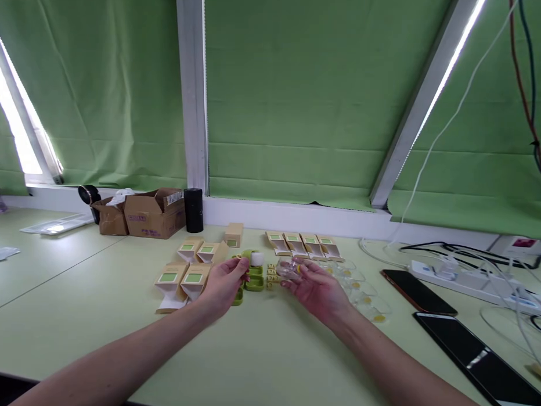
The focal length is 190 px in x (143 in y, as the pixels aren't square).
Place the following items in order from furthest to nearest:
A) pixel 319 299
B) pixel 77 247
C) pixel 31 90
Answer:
pixel 31 90
pixel 77 247
pixel 319 299

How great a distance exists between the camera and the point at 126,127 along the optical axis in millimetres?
681

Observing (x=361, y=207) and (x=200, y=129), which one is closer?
(x=200, y=129)

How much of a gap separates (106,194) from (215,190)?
0.482m

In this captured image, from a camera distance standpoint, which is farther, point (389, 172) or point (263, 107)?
point (389, 172)

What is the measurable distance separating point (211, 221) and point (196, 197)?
0.570 ft

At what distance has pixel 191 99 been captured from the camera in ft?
2.043

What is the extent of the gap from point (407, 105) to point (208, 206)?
2.764 ft

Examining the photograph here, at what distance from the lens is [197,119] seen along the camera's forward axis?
656mm

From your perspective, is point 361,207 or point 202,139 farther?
point 361,207

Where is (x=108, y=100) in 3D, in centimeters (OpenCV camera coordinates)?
(-62.7, -52.9, 63.9)

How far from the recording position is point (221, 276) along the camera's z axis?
0.332 meters

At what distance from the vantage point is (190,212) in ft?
2.131

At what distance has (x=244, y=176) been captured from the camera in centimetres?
85.3

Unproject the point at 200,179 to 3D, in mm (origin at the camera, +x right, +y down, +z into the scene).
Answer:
(-306, -134, 764)

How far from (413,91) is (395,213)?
1.778 ft

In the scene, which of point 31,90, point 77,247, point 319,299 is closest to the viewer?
point 319,299

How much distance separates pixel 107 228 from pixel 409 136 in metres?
1.144

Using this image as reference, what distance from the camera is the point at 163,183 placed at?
79.6 cm

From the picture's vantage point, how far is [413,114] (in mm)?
669

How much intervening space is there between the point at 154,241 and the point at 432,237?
3.483 feet

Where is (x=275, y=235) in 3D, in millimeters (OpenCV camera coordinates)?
(11, 149, 659)

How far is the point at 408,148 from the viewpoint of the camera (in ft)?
2.394
